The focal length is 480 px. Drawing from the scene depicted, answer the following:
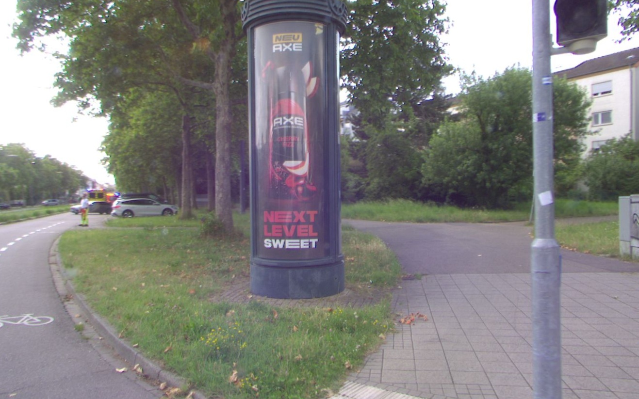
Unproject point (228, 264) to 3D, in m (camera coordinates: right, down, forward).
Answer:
(-1.85, 1.27, 9.65)

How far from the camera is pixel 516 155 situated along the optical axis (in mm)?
26672

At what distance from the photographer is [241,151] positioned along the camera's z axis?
33232mm

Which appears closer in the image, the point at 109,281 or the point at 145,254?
the point at 109,281

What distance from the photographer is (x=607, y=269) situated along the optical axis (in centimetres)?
963

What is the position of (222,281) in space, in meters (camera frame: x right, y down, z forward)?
(-1.71, 1.40, 8.39)

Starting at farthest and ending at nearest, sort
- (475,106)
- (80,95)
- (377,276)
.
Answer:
1. (475,106)
2. (80,95)
3. (377,276)

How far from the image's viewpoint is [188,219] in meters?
24.4

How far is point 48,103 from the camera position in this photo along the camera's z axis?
1923 centimetres

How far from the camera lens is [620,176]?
36425 millimetres

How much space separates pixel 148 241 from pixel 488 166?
20775 millimetres

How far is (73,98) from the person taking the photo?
16514 millimetres

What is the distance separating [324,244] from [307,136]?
5.14ft

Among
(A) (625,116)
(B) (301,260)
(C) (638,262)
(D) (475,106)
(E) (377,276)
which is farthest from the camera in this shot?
(A) (625,116)

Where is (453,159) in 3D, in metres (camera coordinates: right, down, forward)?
(8.52, -2.47, 30.51)

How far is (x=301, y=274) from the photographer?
7.03 metres

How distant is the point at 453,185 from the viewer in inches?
1150

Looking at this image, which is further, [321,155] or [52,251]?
[52,251]

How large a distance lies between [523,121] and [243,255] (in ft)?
71.9

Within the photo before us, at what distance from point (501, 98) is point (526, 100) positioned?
2995mm

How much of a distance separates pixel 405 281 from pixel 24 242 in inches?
538

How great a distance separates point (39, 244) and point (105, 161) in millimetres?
43854

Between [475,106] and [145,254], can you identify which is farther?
[475,106]
